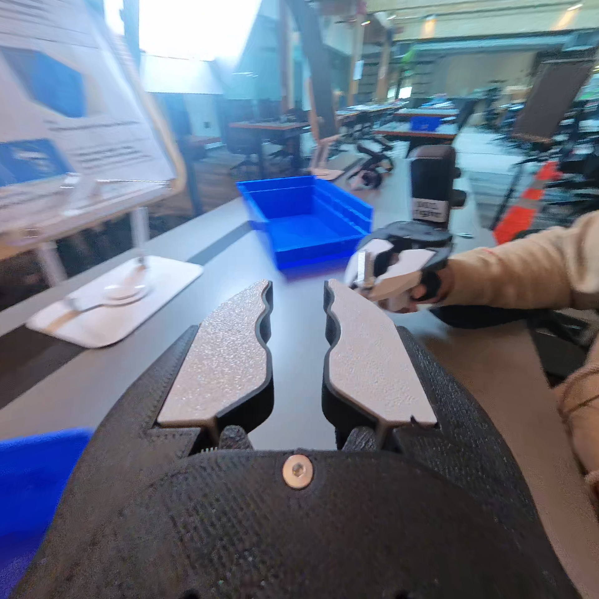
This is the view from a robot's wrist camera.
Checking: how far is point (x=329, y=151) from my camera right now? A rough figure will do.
493 cm, roughly.
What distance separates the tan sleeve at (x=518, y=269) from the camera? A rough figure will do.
The depth is 35 cm.
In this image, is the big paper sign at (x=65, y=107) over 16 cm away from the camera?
yes
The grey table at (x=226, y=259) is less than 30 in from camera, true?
yes
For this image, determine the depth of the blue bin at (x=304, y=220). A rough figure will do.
Depth: 70 cm.
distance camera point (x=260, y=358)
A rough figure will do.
Somewhere near 8 cm.
